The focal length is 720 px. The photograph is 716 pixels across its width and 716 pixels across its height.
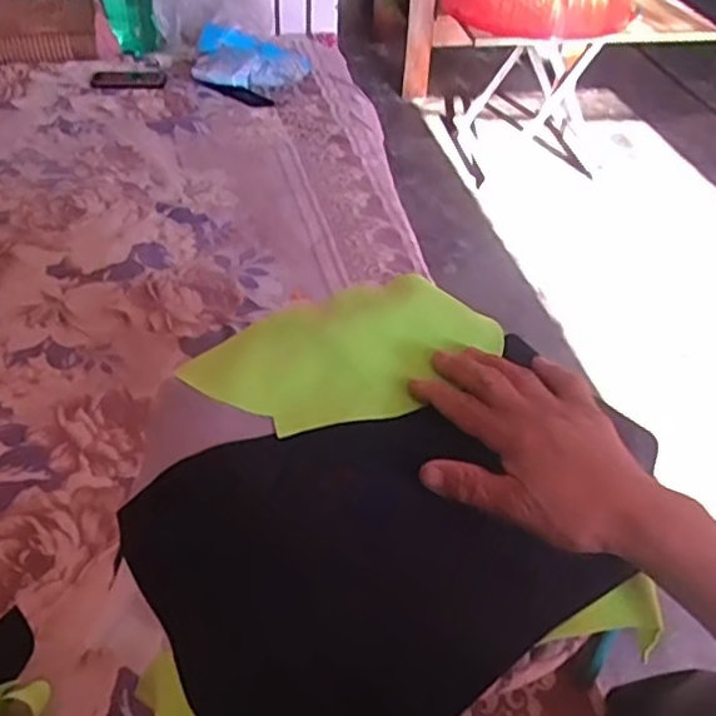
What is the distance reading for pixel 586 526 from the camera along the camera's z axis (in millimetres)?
347

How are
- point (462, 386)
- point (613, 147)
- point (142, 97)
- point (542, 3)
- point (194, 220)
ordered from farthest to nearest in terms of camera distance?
1. point (613, 147)
2. point (542, 3)
3. point (142, 97)
4. point (194, 220)
5. point (462, 386)

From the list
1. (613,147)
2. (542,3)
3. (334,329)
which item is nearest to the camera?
(334,329)

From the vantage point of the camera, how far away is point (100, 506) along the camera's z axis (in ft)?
2.219

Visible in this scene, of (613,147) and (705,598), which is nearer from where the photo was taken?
(705,598)

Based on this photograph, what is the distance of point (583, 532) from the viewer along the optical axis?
0.349 m

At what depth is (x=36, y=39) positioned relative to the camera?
4.415ft

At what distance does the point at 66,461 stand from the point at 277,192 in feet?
1.777

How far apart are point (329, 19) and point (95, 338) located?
1.001 m

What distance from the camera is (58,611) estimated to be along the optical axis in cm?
59.9

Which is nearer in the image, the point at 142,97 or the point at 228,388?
the point at 228,388

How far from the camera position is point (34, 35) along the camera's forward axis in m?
1.341

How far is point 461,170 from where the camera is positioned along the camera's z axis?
232.0 cm

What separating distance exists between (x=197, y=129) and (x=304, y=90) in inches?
9.49

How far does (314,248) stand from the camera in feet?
3.253

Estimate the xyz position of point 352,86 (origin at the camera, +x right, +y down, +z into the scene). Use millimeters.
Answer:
(-11, -529, 1401)

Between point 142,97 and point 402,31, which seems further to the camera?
point 402,31

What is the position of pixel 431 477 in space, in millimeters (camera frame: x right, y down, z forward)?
(40, 65, 388)

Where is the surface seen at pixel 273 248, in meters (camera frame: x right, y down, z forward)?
(-0.114, -0.148, 0.972)

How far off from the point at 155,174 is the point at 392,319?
78.0 cm

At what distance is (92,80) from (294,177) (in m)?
0.517

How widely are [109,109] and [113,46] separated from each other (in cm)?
22.1

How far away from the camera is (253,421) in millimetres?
418
